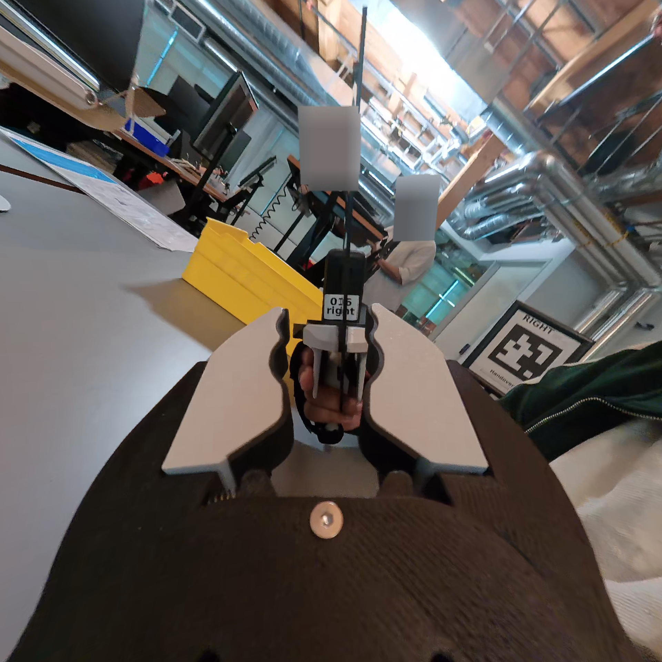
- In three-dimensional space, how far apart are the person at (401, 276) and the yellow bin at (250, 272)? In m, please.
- ~1.837 meters.
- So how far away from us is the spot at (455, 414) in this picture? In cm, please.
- ~7.4 centimeters.
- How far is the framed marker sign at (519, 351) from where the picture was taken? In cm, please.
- ~92.8 centimeters.
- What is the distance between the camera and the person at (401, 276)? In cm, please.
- ~210.4 centimeters.
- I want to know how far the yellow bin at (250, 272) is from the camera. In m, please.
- ~0.419 meters.
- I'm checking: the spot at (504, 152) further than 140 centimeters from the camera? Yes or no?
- Yes.
